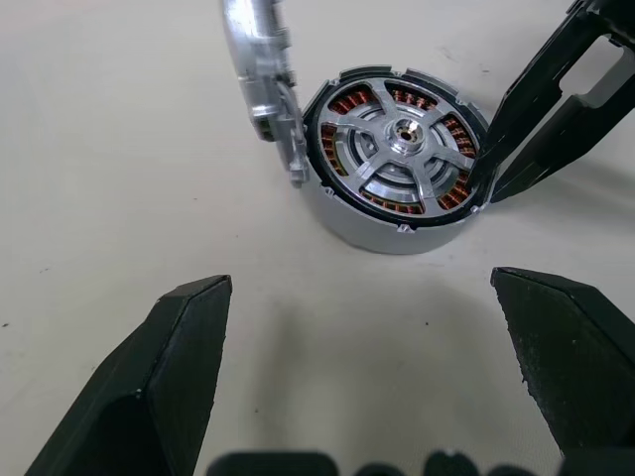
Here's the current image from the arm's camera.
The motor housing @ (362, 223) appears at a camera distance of 0.148 m.
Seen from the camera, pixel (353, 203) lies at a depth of 0.148 m.
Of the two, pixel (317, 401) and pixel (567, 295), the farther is pixel (317, 401).
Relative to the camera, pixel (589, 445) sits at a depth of 0.067 m.
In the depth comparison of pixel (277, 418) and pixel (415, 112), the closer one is pixel (277, 418).
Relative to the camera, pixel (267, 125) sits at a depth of 0.117 m.
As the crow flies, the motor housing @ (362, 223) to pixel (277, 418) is 0.073 m.
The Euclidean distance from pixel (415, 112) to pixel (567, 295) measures 0.117 m.
